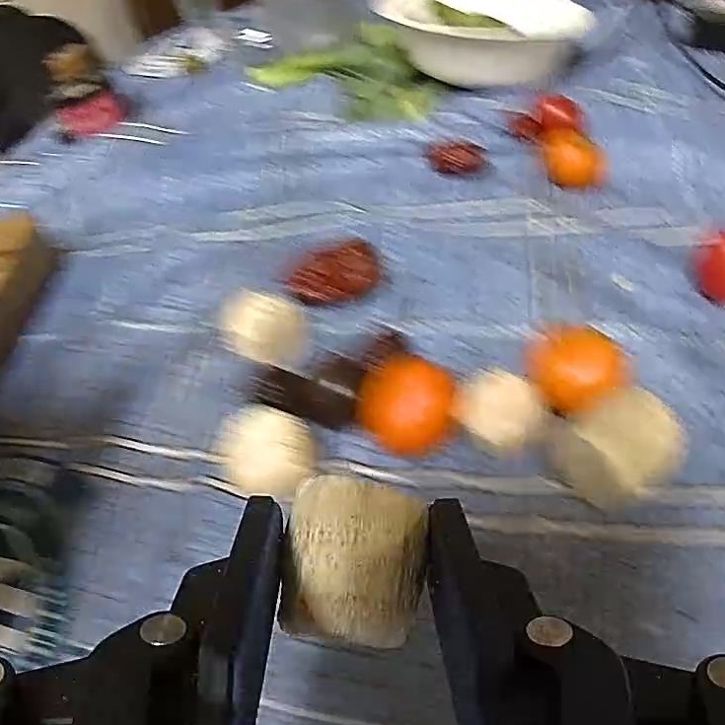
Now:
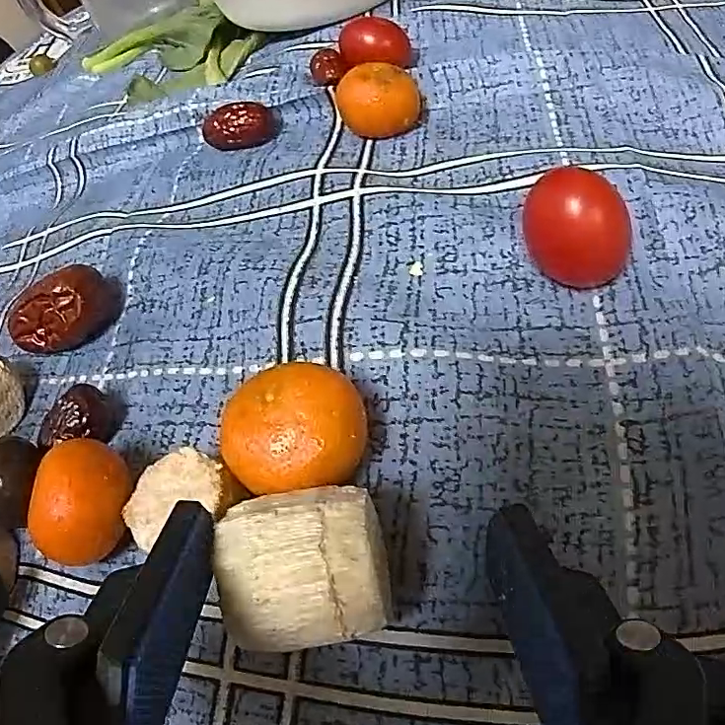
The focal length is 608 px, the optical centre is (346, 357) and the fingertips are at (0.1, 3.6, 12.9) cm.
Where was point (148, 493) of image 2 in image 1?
[475, 402]
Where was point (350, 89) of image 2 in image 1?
[561, 150]
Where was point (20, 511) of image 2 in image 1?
[349, 413]
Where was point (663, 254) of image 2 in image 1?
out of view
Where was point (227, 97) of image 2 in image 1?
[437, 132]
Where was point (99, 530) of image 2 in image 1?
[444, 423]
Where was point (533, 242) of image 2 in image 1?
[696, 272]
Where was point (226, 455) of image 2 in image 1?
[543, 375]
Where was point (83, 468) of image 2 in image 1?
[437, 376]
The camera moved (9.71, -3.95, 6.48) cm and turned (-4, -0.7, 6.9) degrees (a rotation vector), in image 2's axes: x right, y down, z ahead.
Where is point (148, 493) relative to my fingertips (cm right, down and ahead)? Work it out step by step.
Same point in image 1: (475, 402)
Lens distortion: small
Without the rotation = (475, 402) rotated by (4, 0.7, -6.9) degrees = (484, 343)
Parallax in x = 484 - 148 = 336 px
Pixels from centre = 484 - 346 = 138 px
Depth = (focal length * move right - pixels from centre * move ahead) / parallax = (608 * 9.71 - 138 * 6.48) / 336 = (5903.68 - 894.24) / 336 = 5009.44 / 336 = 14.9 cm
Right of the camera: about -5.1 cm
Down from the camera: about 3.5 cm
Offset = (right, down, depth) - fingertips = (-5.1, 3.5, 14.9) - (0.1, 3.6, 12.9) = (-5.2, -0.1, 2.0) cm
Between the fingers? no
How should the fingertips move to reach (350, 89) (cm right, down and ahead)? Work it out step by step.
Same point in image 1: (561, 150)
Lens distortion: too large to triangulate
Depth by eye: about 21.6 cm
Right of the camera: about 0.2 cm
Down from the camera: about -10.2 cm
Offset = (right, down, depth) - fingertips = (0.2, -10.2, 21.6) - (0.1, 3.6, 12.9) = (0.1, -13.8, 8.7) cm
Between the fingers? no
